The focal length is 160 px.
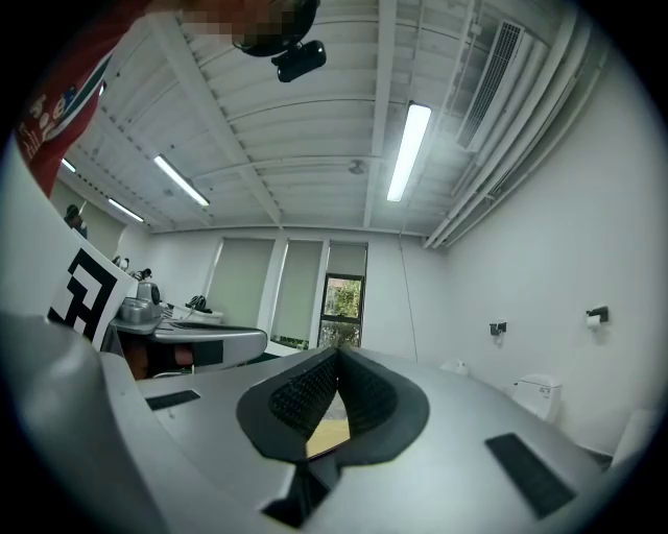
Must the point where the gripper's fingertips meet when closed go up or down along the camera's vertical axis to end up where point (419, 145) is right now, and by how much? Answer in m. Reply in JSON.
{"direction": "up", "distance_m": 1.418}

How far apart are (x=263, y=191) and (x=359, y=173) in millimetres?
1643

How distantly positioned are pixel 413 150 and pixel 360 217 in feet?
5.686

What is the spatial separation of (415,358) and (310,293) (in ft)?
8.157

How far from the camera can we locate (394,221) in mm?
2982

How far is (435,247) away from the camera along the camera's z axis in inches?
120.41

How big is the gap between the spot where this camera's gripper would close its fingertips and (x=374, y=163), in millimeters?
2265

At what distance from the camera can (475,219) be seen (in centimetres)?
198.9

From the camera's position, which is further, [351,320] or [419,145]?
[351,320]

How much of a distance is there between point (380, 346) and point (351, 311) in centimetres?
91.0

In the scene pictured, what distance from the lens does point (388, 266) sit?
3256 millimetres

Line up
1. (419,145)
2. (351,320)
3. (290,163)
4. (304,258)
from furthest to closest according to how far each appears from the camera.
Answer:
(304,258)
(351,320)
(290,163)
(419,145)

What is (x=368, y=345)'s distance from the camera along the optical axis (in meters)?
2.794

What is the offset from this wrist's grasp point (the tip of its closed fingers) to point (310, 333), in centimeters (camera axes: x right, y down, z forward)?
(-54.4, 123.7, 291.2)

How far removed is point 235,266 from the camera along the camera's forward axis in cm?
362.7

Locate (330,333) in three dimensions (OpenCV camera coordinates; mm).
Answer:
(-156, 1319, 3106)

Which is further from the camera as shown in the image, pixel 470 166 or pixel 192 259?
pixel 192 259

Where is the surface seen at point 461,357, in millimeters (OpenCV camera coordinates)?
(2147, 1531, 2110)

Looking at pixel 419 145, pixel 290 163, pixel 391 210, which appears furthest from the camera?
pixel 391 210

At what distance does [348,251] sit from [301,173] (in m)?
1.968

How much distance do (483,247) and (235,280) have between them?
5042 millimetres

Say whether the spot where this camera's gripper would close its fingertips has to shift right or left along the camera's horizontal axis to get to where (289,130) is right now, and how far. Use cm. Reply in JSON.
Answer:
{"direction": "left", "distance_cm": 58.1}

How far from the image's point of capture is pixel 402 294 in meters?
3.036

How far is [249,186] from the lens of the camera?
2.158 m

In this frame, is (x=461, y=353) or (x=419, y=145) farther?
(x=461, y=353)

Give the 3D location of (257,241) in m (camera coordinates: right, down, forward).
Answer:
(-2.091, -0.718, 3.805)

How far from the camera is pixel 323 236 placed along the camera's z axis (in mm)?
3472
